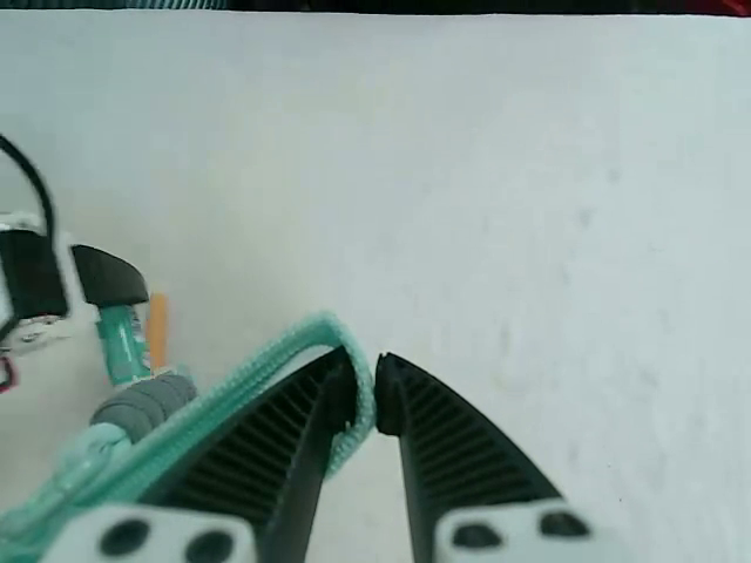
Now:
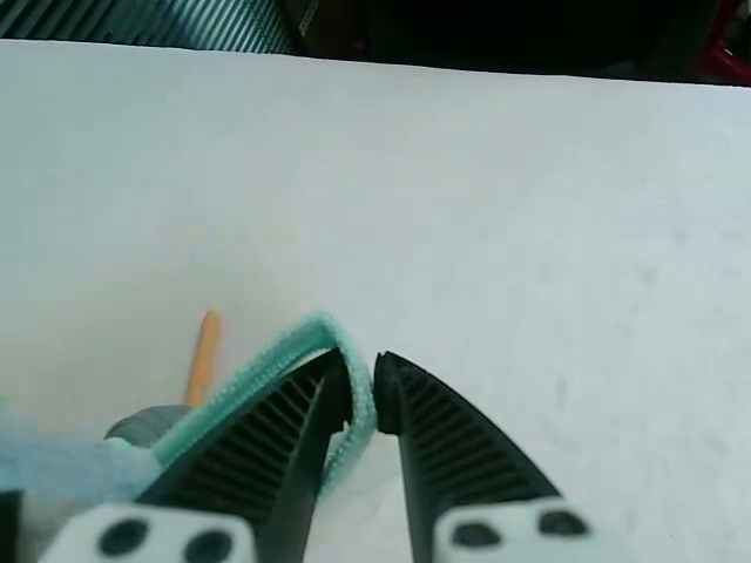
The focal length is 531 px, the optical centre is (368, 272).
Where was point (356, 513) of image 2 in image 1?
[334, 487]
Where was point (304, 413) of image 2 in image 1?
on the gripper
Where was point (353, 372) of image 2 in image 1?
moved
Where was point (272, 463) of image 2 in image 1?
on the gripper
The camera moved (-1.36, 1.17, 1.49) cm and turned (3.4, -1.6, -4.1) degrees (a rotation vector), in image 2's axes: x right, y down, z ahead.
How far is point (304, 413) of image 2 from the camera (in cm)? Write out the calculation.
In image 1: it moves with the camera, so can't triangulate
Estimated depth ≈ 10.9 cm
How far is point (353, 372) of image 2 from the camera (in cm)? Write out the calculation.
In image 1: it moved, so can't triangulate
Estimated depth ≈ 13.0 cm
